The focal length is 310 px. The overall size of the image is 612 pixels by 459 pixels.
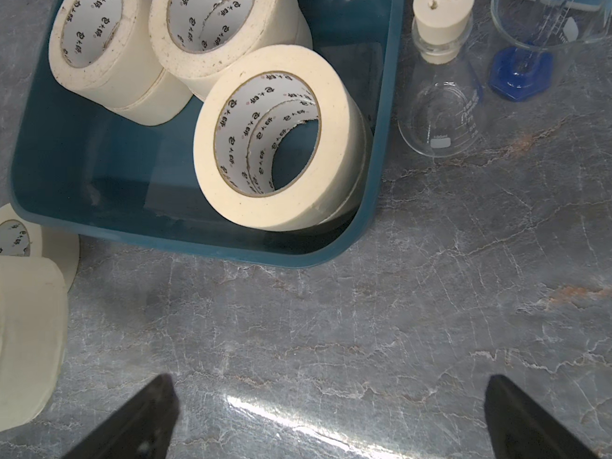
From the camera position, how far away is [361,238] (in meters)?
0.252

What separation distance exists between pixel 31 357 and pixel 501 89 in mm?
365

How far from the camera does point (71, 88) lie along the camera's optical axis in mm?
293

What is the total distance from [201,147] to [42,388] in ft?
0.601

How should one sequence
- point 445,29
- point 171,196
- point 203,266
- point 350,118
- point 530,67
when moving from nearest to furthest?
point 445,29, point 350,118, point 530,67, point 203,266, point 171,196

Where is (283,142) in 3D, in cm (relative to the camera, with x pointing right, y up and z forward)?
(-1.9, 7.6, 28.9)

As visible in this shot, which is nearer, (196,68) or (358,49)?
(196,68)

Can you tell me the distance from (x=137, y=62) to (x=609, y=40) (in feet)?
1.212

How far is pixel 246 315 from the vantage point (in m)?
0.284

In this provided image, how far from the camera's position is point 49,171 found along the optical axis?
339 mm

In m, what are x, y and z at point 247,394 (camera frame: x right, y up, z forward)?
(-0.048, -0.129, 0.275)

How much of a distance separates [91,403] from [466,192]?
15.78 inches

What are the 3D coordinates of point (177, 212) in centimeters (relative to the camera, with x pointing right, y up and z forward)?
(-12.8, 1.7, 32.6)

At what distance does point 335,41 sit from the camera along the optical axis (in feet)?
0.921

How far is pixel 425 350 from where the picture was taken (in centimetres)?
22.5

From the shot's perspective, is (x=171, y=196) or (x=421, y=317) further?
(x=171, y=196)

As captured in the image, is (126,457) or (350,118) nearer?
(126,457)

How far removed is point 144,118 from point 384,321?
0.302 m

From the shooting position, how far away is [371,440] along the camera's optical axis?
23.3 centimetres

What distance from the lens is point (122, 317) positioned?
340 millimetres

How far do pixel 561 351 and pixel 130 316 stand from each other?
36.9cm

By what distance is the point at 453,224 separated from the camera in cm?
22.7

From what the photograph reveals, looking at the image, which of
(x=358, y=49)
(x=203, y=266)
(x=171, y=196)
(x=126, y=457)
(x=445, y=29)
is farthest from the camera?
(x=171, y=196)
